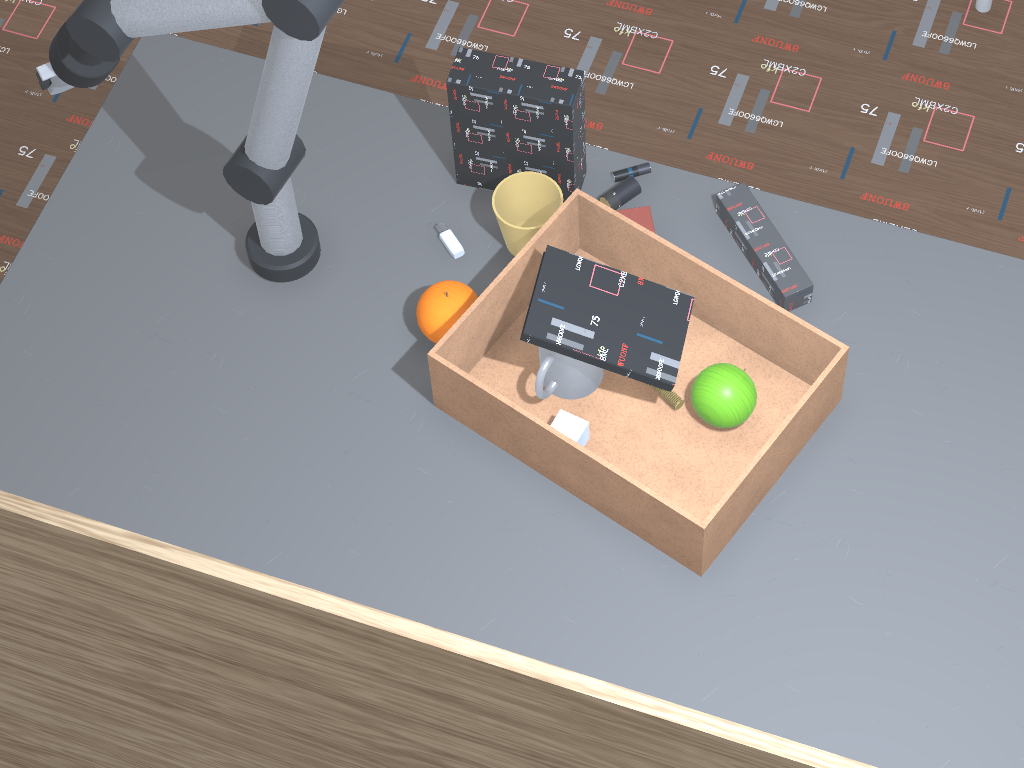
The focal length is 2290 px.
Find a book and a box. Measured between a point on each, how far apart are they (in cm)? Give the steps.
Book: pixel (608, 318), depth ~ 273.3 cm
Box: pixel (516, 120), depth ~ 285.4 cm
Difference in the image plane ~ 27.3 cm
Depth difference = 285.4 - 273.3 = 12.1 cm
Distance = sqrt(difference in the image plane**2 + depth difference**2) = sqrt(27.3**2 + 12.1**2) = 29.9 cm
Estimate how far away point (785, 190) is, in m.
3.966
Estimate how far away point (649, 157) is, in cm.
401.5
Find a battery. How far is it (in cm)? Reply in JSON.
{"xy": [621, 193], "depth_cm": 295.7}
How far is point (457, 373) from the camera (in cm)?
271.3
